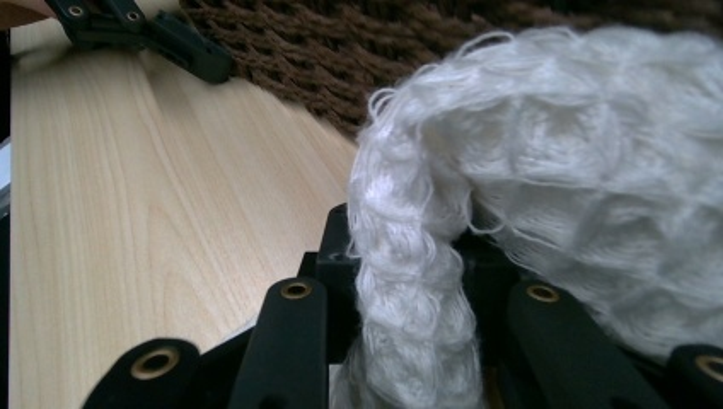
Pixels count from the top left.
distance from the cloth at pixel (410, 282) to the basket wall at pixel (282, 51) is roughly 123 mm
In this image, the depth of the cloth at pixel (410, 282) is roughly 71 mm.
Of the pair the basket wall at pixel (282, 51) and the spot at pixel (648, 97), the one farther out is the basket wall at pixel (282, 51).
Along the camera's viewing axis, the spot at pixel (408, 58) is 107 mm out.
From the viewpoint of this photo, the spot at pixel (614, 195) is 65 mm away.
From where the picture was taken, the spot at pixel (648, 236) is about 66 mm away.
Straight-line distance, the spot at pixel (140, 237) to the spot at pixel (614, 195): 174 mm.
